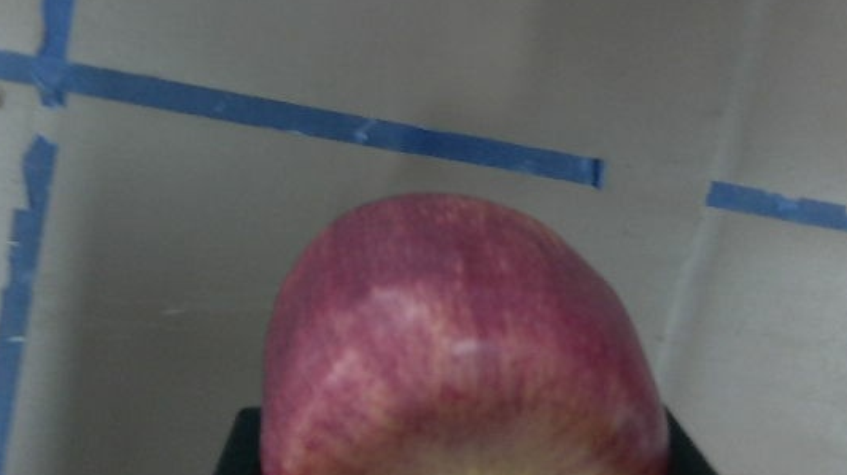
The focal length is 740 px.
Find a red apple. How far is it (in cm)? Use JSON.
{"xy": [463, 399], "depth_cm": 12.2}
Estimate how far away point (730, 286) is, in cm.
28.5
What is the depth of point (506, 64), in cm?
26.1
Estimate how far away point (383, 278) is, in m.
0.135
